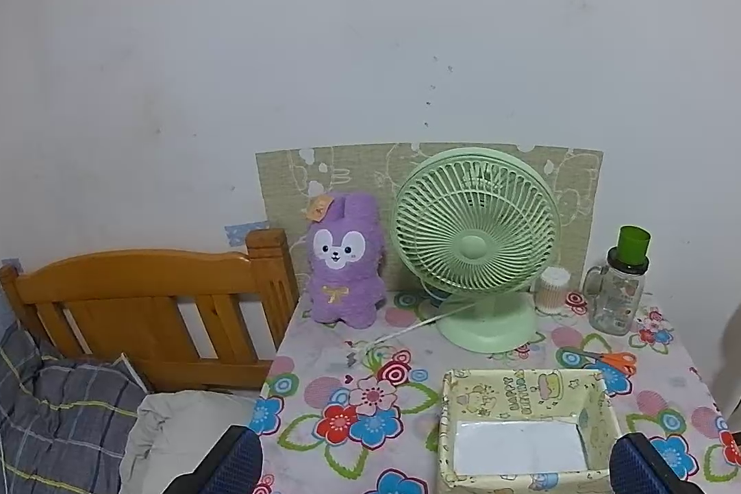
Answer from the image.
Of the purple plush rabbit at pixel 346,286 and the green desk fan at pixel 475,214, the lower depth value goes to the green desk fan.
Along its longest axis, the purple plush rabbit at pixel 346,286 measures 8.5 inches.
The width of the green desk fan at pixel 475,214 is 8.1 inches.
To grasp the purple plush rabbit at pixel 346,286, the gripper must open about 4.5 inches.
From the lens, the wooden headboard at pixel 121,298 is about 30.2 inches away.
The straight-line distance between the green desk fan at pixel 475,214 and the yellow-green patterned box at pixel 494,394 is 8.6 inches.
